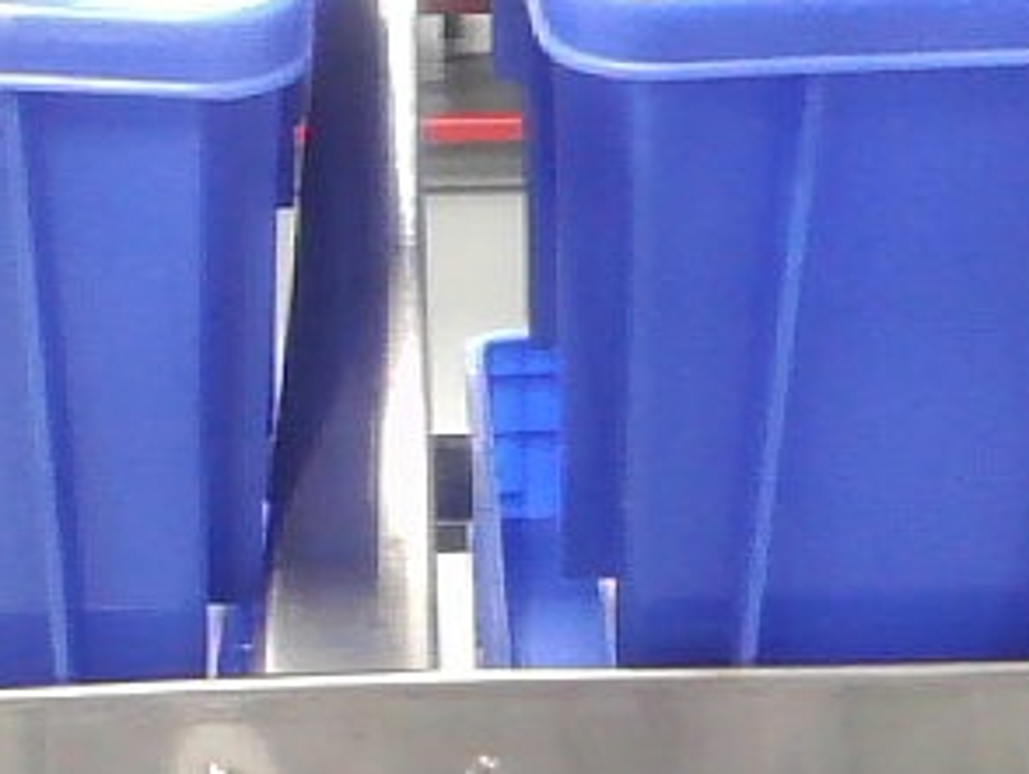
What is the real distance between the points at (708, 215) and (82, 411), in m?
0.125
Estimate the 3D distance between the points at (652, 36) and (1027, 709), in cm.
17.3
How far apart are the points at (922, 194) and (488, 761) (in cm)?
14.8
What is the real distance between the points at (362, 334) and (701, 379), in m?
0.163
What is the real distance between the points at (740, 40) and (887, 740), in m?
0.163
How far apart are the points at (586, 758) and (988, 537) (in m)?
0.096
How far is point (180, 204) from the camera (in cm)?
30.8
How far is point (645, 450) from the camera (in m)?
0.340
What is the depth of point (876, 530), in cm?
35.3
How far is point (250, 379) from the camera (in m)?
0.363
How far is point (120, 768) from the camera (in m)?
0.363
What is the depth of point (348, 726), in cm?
36.1
